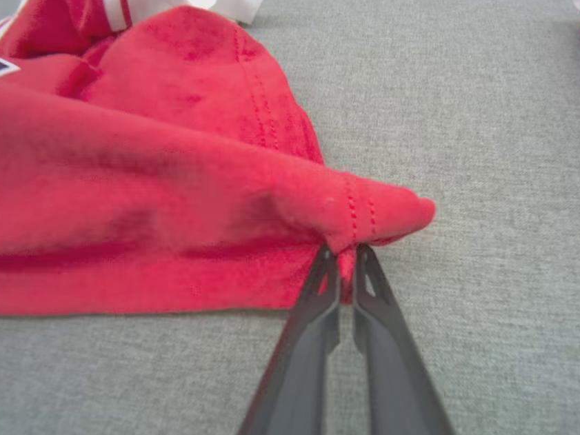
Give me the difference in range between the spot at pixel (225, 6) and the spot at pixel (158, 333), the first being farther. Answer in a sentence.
With the spot at pixel (158, 333) set to zero depth, the spot at pixel (225, 6) sits at 8.8cm.
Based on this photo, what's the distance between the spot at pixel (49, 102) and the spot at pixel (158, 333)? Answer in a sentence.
The distance of the spot at pixel (49, 102) from the spot at pixel (158, 333) is about 8.2cm.
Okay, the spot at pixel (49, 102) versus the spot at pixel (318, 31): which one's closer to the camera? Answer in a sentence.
The spot at pixel (49, 102) and the spot at pixel (318, 31) differ in depth, and the closer of them is the spot at pixel (49, 102).
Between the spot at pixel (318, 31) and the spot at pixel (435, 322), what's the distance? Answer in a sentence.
A straight line from the spot at pixel (318, 31) to the spot at pixel (435, 322) would be 19.2cm long.
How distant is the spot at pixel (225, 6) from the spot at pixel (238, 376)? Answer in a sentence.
The spot at pixel (225, 6) lies at a distance from the spot at pixel (238, 376) of about 20.7cm.
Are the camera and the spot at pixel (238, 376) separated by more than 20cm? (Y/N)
N.
